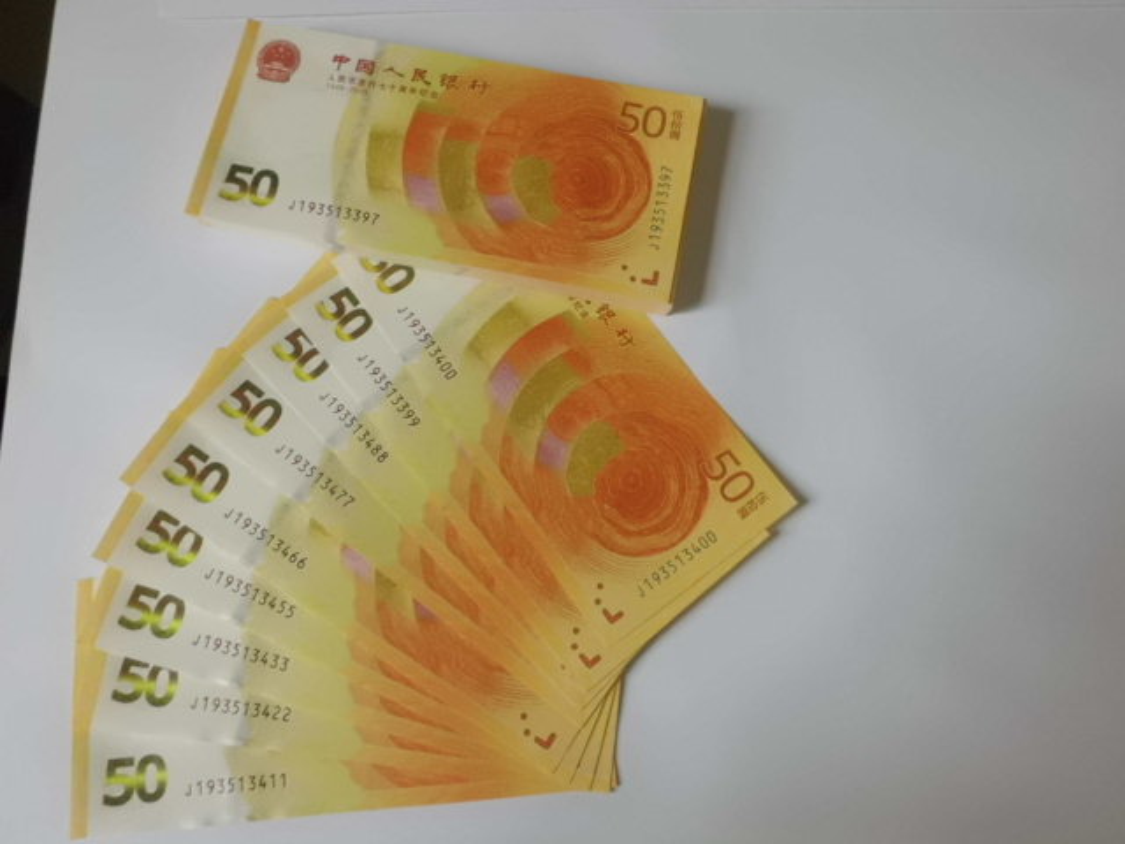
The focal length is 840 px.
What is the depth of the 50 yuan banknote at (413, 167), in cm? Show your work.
Edge pixels: (215, 112), (687, 211)
Real span: about 15.3 cm
Span in pixels = sqrt((687 - 215)^2 + (211 - 112)^2) = 482 px
Distance = focal length * real span / span in pixels = 840 * 15.3 / 482 = 26.7 cm
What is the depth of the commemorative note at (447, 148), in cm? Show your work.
Edge pixels: (217, 112), (688, 208)
Real span: about 15.3 cm
Span in pixels = sqrt((688 - 217)^2 + (208 - 112)^2) = 481 px
Distance = focal length * real span / span in pixels = 840 * 15.3 / 481 = 26.7 cm
